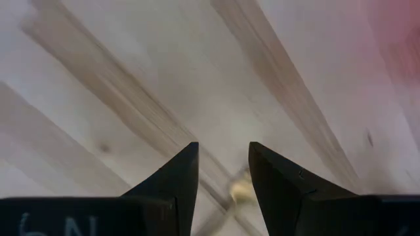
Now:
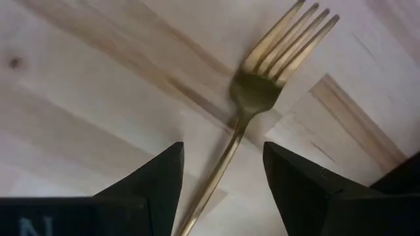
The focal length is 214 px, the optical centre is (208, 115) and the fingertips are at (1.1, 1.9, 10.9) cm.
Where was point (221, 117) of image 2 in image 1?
[218, 199]
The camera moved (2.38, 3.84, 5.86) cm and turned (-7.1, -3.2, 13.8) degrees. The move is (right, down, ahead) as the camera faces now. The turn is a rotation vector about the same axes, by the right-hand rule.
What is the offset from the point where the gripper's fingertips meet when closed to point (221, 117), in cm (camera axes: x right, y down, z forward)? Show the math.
Match in image 1: (218, 199)
Lens distortion: small
Without the rotation = (218, 199) rotated by (7.1, 3.2, -13.8) degrees = (245, 164)
Disparity in y = 164 − 117 = 47 px
Pixels from centre = 164 − 115 = 49 px
Depth = (focal length × move down − pixels from centre × move ahead) / disparity = (214 × 3.84 − 49 × 5.86) / 47 = (821.76 − 287.14) / 47 = 534.62 / 47 = 11.4 cm
Right of the camera = (x − centre x) × depth / focal length = (221 − 208) × 11.4 / 214 = 0.7 cm
Down from the camera = (y − centre y) × depth / focal length = (117 − 115) × 11.4 / 214 = 0.1 cm
From the fingertips = (right, down, depth) − fingertips = (0.7, 0.1, 11.4) − (1.1, 1.9, 10.9) = (-0.4, -1.8, 0.5) cm
Between the fingers? maybe
